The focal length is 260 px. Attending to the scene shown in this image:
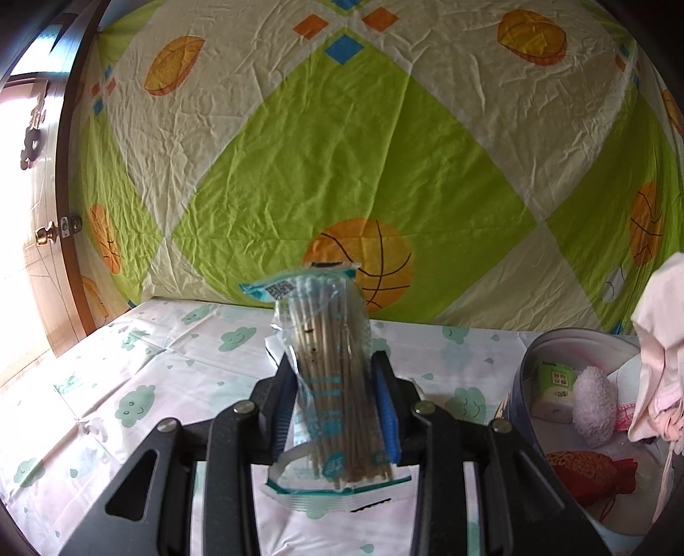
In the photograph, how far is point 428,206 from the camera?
0.278 meters

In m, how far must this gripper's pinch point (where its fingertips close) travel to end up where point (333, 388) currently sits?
0.032

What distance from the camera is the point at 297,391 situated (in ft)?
0.330

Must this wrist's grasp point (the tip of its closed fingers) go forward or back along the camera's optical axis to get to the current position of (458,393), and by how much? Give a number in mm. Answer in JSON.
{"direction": "forward", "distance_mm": 105}

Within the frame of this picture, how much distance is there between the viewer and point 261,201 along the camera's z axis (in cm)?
31.6

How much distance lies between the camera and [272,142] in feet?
0.919

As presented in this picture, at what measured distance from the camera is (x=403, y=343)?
1.080 ft

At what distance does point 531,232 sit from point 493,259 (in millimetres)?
69

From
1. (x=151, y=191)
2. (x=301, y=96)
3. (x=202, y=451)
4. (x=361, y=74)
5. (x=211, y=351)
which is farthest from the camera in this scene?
(x=151, y=191)

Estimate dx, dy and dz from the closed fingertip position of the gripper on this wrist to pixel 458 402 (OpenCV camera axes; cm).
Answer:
(12.3, 7.5, 9.3)

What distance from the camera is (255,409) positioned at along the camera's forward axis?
77 mm

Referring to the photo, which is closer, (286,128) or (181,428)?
(181,428)

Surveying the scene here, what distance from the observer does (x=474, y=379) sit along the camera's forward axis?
0.251 meters

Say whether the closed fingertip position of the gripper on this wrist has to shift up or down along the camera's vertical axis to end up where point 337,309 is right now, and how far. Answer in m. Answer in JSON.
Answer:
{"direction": "up", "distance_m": 0.027}

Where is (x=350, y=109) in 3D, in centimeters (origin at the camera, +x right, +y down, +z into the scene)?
(1.8, -21.1, 24.8)

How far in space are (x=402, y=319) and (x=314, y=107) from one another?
0.310 m

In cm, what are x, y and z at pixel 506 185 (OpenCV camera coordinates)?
(20.7, -12.8, 24.5)

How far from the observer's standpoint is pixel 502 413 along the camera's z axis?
16.5 centimetres

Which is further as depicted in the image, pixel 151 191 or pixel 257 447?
pixel 151 191

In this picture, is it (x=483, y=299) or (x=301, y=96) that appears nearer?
(x=301, y=96)

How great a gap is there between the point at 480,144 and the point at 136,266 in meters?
0.607

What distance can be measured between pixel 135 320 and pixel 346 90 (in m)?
0.498

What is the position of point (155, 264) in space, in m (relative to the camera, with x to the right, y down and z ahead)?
(-0.334, -0.051, 0.405)

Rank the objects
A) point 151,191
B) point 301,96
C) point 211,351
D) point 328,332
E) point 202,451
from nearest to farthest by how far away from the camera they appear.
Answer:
point 202,451 → point 328,332 → point 301,96 → point 211,351 → point 151,191

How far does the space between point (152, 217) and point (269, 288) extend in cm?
39.6

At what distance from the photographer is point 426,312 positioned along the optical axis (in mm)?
359

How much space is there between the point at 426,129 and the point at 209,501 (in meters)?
0.333
